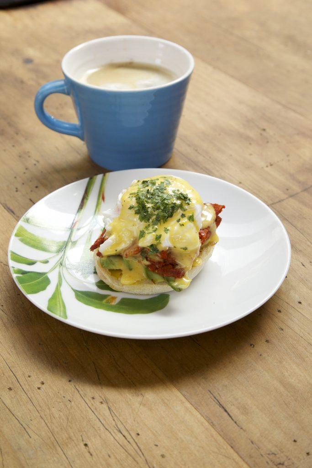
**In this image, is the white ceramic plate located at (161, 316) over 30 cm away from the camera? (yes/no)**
yes

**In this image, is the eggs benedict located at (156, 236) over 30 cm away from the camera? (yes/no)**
yes

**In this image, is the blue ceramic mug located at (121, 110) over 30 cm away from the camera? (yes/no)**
yes

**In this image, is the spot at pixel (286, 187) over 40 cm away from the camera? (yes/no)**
yes

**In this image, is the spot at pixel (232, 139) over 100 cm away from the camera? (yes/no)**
no

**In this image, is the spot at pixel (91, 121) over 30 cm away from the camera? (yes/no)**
yes

